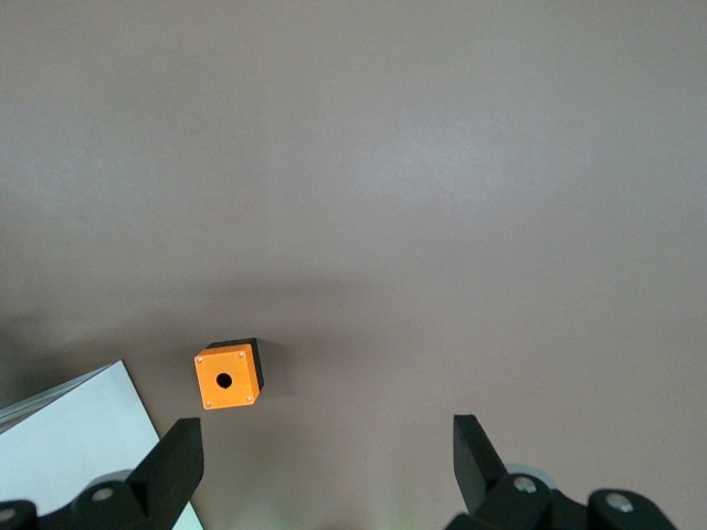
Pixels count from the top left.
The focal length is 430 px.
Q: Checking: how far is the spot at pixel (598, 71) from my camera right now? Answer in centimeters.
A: about 58 cm
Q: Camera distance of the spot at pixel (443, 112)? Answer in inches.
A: about 23 in
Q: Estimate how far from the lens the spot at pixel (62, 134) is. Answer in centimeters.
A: about 61 cm
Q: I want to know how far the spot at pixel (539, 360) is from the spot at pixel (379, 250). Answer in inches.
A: about 11 in
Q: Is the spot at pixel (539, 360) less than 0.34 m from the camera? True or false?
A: false
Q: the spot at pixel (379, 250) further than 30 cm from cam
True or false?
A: true
